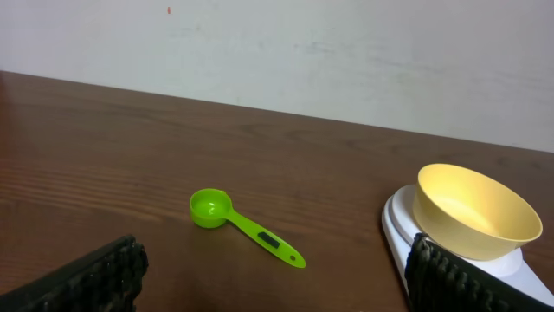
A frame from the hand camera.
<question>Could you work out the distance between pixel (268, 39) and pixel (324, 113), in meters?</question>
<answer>0.193 m</answer>
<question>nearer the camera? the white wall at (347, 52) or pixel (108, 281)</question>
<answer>pixel (108, 281)</answer>
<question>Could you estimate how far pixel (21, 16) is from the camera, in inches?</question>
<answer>20.3 in</answer>
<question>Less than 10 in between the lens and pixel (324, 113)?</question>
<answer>no</answer>
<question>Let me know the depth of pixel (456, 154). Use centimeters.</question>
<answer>57.9 cm</answer>
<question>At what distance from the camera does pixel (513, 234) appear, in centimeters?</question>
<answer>28.7 cm</answer>
